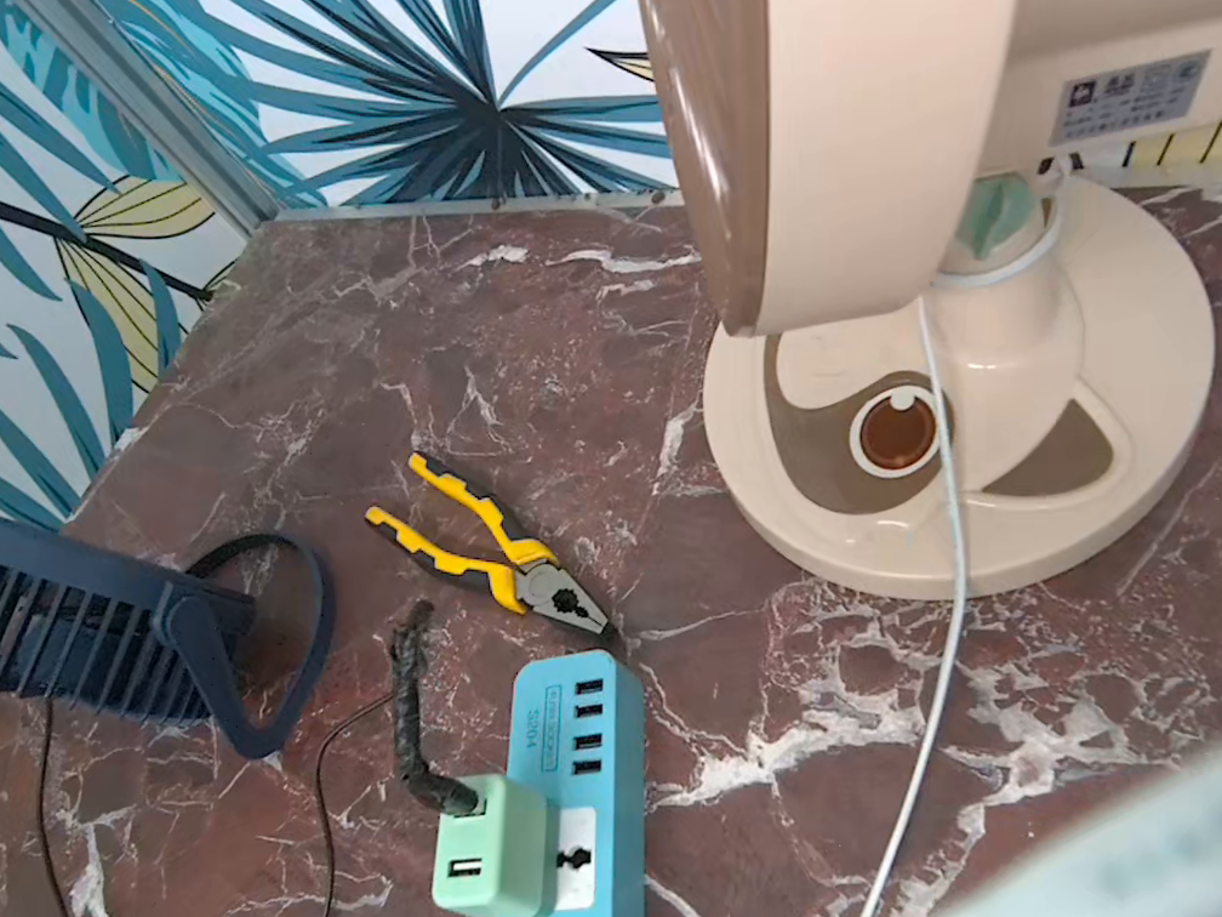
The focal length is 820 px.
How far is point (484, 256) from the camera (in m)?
0.566
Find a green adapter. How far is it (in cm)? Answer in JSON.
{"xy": [495, 870], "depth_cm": 27.3}
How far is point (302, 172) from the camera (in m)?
0.694
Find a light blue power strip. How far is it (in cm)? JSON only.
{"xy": [576, 728], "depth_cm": 33.8}
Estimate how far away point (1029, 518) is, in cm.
31.8
